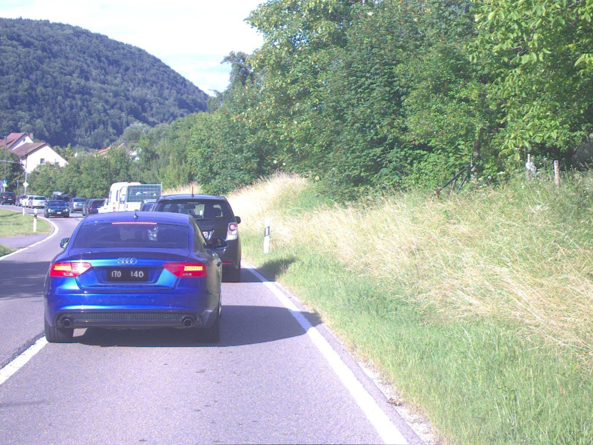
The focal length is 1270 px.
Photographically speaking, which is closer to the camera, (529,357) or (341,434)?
(341,434)

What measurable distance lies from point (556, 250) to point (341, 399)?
9.02 meters

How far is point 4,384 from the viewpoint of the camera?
10411 millimetres

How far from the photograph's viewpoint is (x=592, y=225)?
1952 centimetres

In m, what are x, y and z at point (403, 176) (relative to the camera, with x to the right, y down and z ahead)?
(3.44, -1.46, 40.71)

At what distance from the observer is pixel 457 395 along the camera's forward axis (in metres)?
9.36

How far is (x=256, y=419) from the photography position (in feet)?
29.4

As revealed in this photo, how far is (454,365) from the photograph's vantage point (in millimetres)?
11414

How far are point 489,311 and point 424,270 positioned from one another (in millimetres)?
5659

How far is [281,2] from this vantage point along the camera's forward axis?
4912 centimetres

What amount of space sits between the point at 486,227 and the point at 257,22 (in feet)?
84.4

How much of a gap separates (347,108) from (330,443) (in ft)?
110

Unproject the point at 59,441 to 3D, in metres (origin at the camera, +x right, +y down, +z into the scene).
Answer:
(-1.51, 1.38, 8.09)

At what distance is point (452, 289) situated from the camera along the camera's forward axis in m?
16.5

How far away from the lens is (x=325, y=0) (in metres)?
46.1

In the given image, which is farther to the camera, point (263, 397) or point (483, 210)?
point (483, 210)

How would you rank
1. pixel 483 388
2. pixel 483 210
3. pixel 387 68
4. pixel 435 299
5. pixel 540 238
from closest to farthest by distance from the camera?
pixel 483 388
pixel 435 299
pixel 540 238
pixel 483 210
pixel 387 68

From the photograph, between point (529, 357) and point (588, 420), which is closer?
point (588, 420)

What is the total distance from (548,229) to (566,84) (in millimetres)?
2971

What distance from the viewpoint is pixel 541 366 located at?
1017 cm

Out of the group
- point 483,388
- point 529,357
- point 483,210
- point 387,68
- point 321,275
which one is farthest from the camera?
point 387,68

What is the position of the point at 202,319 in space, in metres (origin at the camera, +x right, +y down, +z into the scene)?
(-0.93, 0.95, 12.51)

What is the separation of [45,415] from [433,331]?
5607 mm
